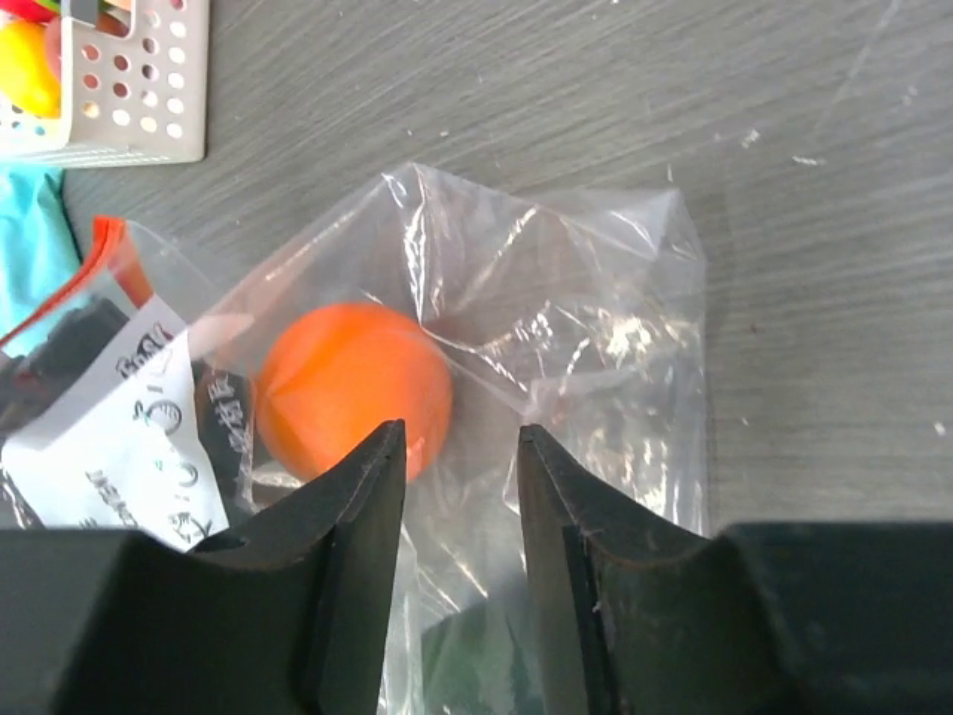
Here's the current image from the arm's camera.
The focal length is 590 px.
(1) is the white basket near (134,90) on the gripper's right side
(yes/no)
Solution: No
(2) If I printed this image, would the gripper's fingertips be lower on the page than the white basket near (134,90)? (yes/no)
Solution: Yes.
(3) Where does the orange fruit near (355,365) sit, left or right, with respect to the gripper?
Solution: The answer is left.
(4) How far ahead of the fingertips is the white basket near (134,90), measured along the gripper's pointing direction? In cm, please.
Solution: Roughly 25 centimeters ahead of the tips.
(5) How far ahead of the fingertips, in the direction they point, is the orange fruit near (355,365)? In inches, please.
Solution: Estimated 2 inches.
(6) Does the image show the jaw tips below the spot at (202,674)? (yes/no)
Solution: No.
